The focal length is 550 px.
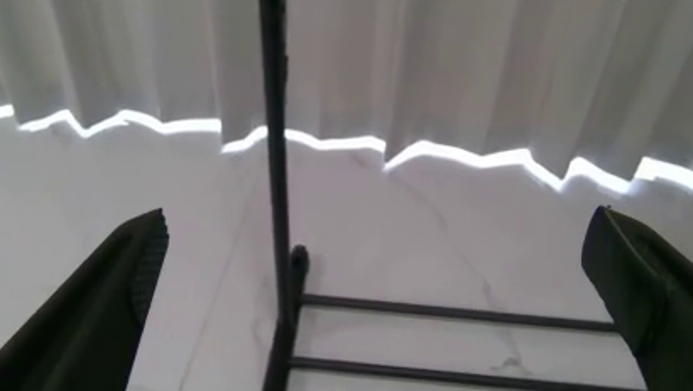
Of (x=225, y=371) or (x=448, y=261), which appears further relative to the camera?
(x=448, y=261)

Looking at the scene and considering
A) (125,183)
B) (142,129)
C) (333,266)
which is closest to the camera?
(333,266)

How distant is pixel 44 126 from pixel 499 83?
120.3 centimetres

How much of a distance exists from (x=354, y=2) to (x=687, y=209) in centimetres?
94.9

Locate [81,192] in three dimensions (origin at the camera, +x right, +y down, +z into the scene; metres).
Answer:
(-0.622, -0.008, 1.284)

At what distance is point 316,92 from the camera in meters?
1.449

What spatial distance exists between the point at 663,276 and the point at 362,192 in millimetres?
1161

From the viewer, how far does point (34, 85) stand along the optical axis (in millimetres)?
1463

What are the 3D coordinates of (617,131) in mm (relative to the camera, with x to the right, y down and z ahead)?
(678, -158, 1408)

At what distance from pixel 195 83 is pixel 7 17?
0.470m

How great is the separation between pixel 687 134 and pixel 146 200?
134.2 cm

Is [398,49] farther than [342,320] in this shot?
Yes

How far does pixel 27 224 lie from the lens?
3.897 feet

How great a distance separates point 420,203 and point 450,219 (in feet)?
0.274

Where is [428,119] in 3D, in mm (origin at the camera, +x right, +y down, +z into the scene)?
(217, -198, 1485)

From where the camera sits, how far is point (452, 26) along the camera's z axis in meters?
1.316

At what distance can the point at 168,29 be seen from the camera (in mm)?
1365

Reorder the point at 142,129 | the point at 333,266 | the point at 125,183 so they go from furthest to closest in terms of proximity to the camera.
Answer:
the point at 142,129
the point at 125,183
the point at 333,266

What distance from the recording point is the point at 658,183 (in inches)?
57.22

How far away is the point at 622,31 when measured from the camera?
127.5 cm

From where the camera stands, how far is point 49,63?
4.712 feet

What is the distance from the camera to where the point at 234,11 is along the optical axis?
1303 millimetres
